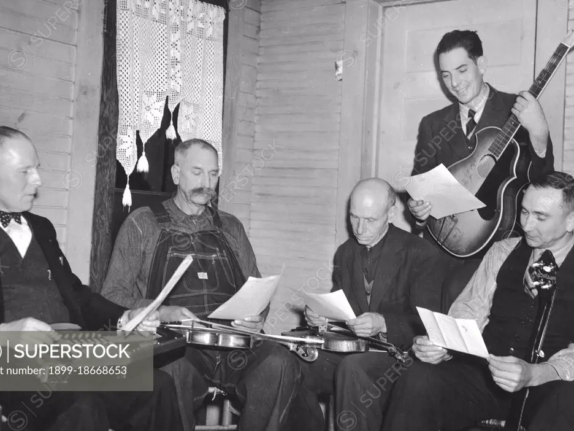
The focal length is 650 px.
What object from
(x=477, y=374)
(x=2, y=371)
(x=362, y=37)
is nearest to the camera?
(x=2, y=371)

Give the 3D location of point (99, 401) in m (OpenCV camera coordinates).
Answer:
(-0.71, 0.70, 2.48)

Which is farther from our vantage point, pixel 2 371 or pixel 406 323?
pixel 406 323

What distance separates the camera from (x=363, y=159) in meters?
4.33

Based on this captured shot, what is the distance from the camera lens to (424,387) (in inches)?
109

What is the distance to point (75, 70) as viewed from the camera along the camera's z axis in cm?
353

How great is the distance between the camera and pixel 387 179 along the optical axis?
4.36 metres

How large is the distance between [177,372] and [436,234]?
161 centimetres

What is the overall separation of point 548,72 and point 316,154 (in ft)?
5.37

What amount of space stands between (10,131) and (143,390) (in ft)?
3.86

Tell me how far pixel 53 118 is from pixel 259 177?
5.46ft

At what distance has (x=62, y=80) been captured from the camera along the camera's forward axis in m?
3.48

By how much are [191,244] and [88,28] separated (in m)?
1.33

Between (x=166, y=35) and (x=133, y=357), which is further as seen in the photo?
(x=166, y=35)

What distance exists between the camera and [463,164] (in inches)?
140

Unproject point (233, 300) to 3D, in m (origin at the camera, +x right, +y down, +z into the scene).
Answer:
(-0.22, 0.35, 2.73)

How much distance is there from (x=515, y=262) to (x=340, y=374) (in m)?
0.94

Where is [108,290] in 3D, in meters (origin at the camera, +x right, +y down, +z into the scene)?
(-0.85, 0.36, 3.10)

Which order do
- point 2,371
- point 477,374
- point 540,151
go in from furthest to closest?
point 540,151, point 477,374, point 2,371

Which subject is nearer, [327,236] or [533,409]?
[533,409]

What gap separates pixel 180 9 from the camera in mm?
4019

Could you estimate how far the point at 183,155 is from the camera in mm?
3494

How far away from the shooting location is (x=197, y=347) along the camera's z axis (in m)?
3.07
